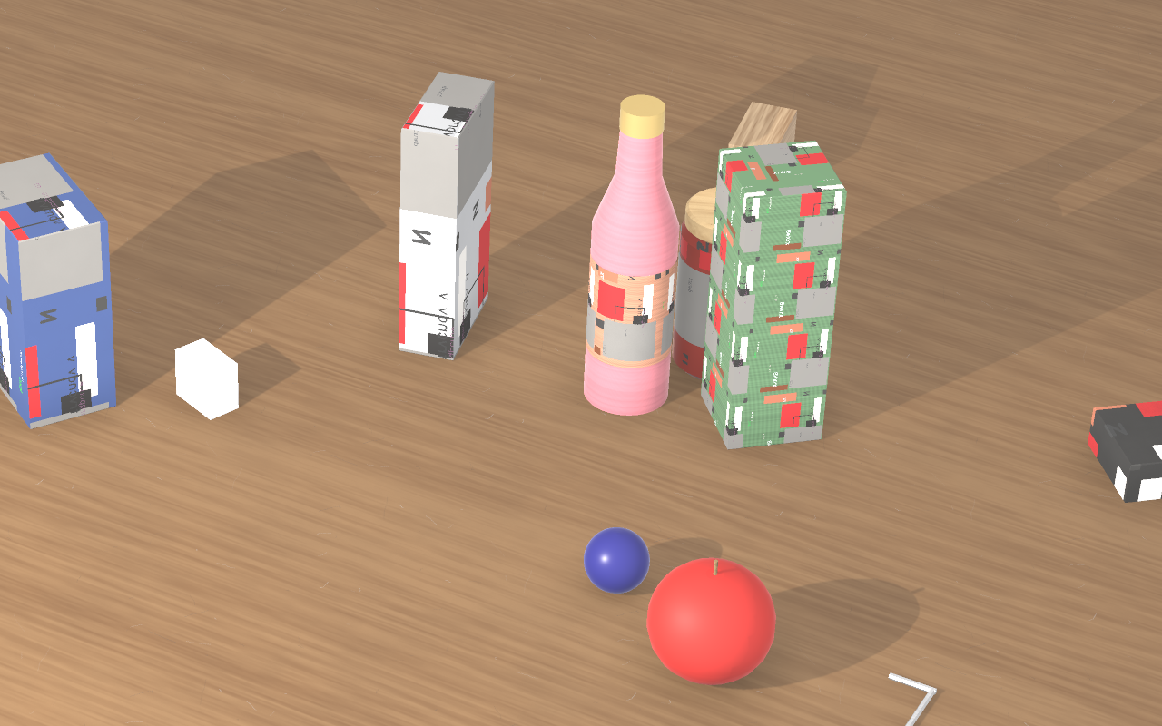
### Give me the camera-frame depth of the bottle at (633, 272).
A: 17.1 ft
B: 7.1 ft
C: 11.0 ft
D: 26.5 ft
B

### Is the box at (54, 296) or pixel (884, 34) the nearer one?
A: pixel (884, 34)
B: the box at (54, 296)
B

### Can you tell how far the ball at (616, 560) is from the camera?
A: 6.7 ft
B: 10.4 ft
A

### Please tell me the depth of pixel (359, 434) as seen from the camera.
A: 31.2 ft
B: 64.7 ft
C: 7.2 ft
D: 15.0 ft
C

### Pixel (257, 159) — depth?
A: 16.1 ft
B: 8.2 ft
B

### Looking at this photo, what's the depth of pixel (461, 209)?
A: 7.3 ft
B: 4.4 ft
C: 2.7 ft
A

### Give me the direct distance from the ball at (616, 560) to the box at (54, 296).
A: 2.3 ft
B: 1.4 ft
B

